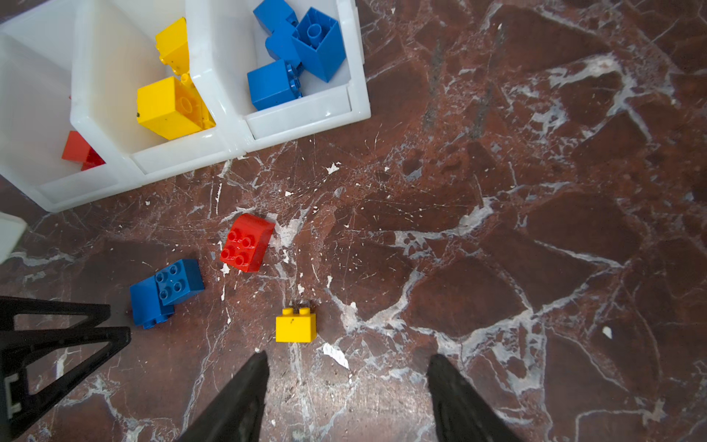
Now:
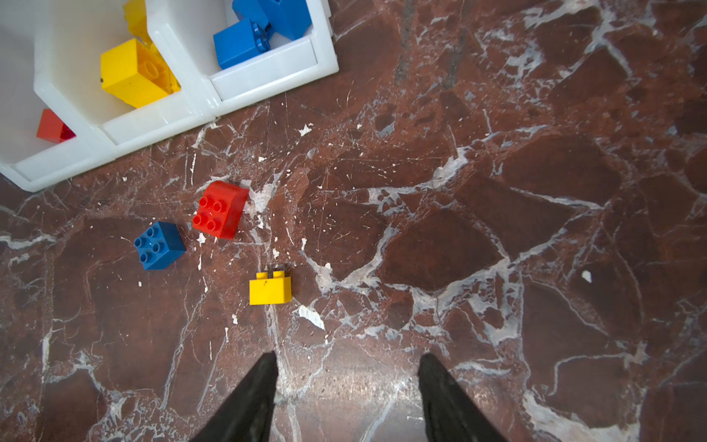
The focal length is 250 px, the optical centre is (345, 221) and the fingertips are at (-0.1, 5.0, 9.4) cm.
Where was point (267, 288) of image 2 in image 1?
[293, 326]
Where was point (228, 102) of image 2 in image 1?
[260, 140]
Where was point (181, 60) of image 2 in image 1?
[220, 100]
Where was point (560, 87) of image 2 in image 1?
[583, 147]
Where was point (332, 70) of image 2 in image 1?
[364, 116]
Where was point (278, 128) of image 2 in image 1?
[306, 164]
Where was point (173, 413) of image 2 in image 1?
out of view
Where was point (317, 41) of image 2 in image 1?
[354, 90]
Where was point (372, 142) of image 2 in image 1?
[399, 185]
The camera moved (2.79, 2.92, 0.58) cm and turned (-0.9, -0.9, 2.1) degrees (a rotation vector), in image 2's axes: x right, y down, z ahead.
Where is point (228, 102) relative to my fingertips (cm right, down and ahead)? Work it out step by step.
Same point in image 1: (260, 140)
Lens distortion: small
Corrected for the turn = (260, 140) rotated by (0.9, 0.9, -2.1) degrees = (261, 139)
Disparity in y = 139 − 102 = 37 px
Pixels from centre = 139 − 221 = -82 px
Depth = (focal length × move down − pixels from centre × move ahead) / disparity = (250 × 2.92 − (-82) × 0.58) / 37 = (730 − (-47.56)) / 37 = 777.56 / 37 = 21.0 cm
Right of the camera ≈ -9.9 cm
Down from the camera ≈ -9.4 cm
Offset = (right, down, depth) − fingertips = (-9.9, -9.4, 21.0) − (-0.1, 5.0, 9.4) = (-9.8, -14.4, 11.6) cm
Between the fingers? no
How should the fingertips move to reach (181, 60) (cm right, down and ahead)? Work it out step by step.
Same point in image 1: (220, 100)
Lens distortion: small
Corrected for the turn = (220, 100) rotated by (0.9, 0.9, -2.1) degrees = (220, 101)
Disparity in y = 101 − 60 = 41 px
Pixels from centre = 101 − 221 = -120 px
Depth = (focal length × move down − pixels from centre × move ahead) / disparity = (250 × 2.92 − (-120) × 0.58) / 41 = (730 − (-69.6)) / 41 = 799.6 / 41 = 19.5 cm
Right of the camera ≈ -12.8 cm
Down from the camera ≈ -11.9 cm
Offset = (right, down, depth) − fingertips = (-12.8, -11.9, 19.5) − (-0.1, 5.0, 9.4) = (-12.7, -16.9, 10.1) cm
Between the fingers? no
